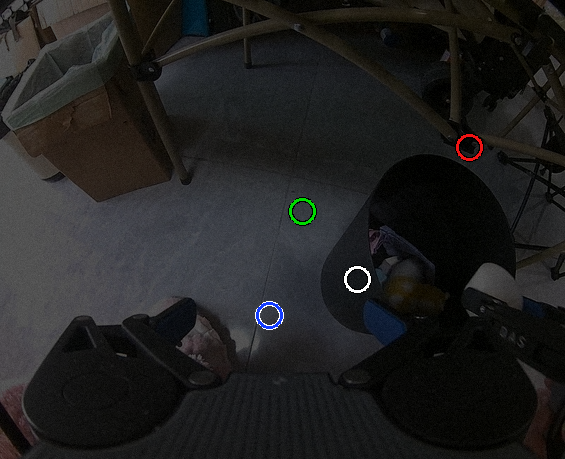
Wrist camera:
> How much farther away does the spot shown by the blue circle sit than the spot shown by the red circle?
9 inches.
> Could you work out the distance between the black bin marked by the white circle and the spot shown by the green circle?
11 inches.
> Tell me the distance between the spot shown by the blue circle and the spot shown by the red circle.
16 inches.
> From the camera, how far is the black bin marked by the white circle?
11 inches.
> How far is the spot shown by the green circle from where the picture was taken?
21 inches.
